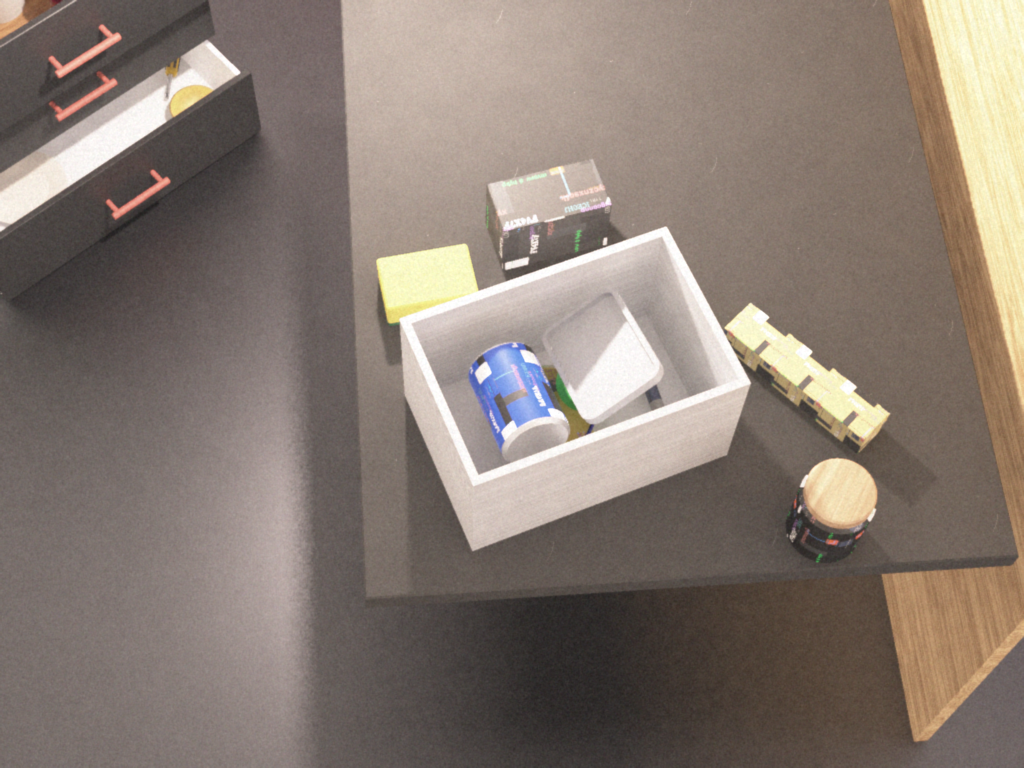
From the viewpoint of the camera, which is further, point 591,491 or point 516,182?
point 516,182

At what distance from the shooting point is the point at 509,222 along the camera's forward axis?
1849 millimetres

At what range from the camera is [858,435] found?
1.791 meters

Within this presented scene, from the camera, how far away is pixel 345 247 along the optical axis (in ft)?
9.067

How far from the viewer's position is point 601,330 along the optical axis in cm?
173.9

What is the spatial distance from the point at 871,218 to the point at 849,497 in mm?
429

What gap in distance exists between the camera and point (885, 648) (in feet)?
8.094

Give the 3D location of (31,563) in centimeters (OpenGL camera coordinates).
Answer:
(-72.2, -27.0, -249.3)

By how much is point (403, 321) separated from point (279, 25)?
1444 mm

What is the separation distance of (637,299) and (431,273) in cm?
23.3

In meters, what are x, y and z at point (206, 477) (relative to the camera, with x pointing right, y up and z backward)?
(-0.472, -0.145, -2.565)

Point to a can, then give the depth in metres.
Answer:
[517, 401], 1.663 metres

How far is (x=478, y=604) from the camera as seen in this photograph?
248.2 cm

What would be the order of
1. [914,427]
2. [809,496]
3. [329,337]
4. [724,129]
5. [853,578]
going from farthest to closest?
[329,337], [853,578], [724,129], [914,427], [809,496]

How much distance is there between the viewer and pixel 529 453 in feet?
5.522

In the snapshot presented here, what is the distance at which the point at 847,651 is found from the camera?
2463 mm

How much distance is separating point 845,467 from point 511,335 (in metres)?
0.383

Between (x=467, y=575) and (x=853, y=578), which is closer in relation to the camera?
(x=467, y=575)
